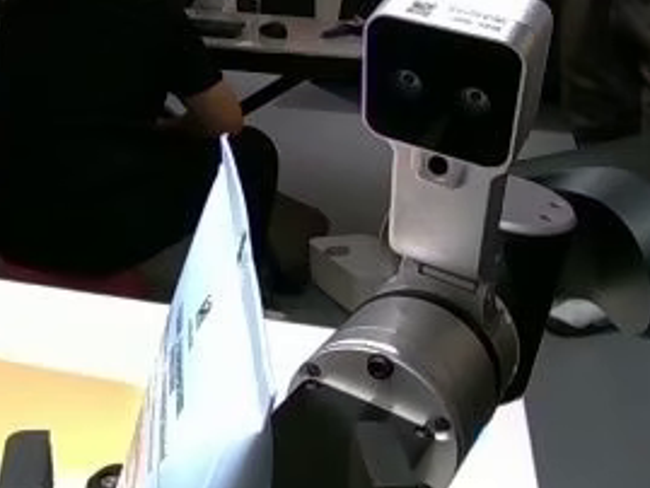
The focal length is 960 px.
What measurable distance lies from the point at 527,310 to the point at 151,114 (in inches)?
53.26

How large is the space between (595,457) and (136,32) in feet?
4.116

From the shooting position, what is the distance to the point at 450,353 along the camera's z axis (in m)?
0.318

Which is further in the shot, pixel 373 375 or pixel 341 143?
pixel 341 143

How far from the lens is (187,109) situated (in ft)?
5.625

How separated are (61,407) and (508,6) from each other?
435 mm

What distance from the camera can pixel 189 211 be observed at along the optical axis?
170.0 centimetres

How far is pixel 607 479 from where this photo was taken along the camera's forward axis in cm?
199.6

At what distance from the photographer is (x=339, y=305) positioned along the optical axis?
2.555 meters

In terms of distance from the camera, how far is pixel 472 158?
0.889 feet

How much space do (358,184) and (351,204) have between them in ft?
0.770

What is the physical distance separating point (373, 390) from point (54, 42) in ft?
4.729

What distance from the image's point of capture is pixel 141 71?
1621mm

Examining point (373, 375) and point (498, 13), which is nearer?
point (498, 13)

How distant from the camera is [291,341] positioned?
0.834m

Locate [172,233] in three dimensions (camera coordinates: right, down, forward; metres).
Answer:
(-0.273, -0.019, 1.695)

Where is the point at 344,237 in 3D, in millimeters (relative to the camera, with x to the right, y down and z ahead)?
(48, -20, 2711)

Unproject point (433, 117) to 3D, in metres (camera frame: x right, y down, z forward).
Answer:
(0.029, -0.035, 0.267)

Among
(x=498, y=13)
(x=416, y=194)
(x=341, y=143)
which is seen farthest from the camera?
(x=341, y=143)

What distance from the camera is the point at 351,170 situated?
12.327 feet

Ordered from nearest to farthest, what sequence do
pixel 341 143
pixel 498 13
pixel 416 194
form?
pixel 498 13 → pixel 416 194 → pixel 341 143

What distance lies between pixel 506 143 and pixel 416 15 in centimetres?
4.3
